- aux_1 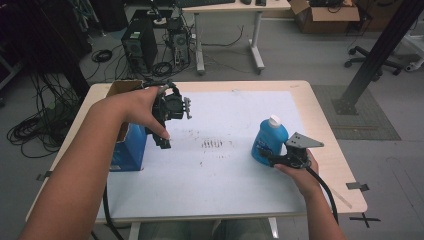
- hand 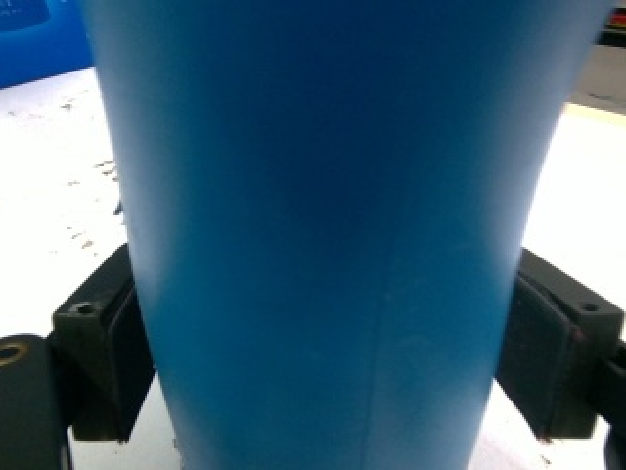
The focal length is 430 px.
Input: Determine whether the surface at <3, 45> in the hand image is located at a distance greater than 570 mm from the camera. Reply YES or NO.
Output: NO.
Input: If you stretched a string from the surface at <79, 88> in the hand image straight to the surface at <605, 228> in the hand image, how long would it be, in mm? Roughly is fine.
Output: 402 mm.
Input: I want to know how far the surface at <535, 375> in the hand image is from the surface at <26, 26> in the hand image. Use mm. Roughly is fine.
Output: 452 mm.
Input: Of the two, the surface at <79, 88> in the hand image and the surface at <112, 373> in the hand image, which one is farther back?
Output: The surface at <79, 88> in the hand image.
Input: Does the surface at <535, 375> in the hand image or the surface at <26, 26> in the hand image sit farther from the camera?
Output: The surface at <26, 26> in the hand image.
